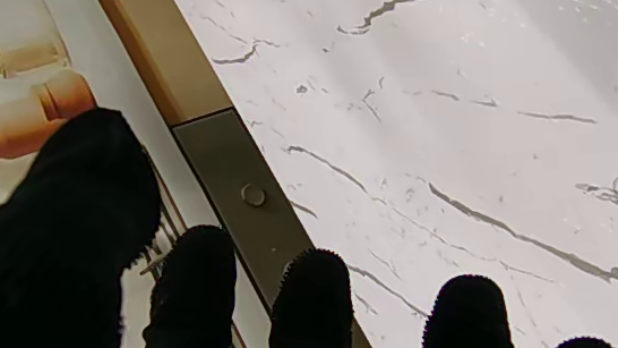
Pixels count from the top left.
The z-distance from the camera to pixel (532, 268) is 9 inches.
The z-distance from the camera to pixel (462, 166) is 10 inches.
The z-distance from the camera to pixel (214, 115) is 27 inches.
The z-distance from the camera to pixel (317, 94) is 14 inches.
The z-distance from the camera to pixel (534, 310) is 9 inches.
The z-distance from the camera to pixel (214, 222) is 25 inches.
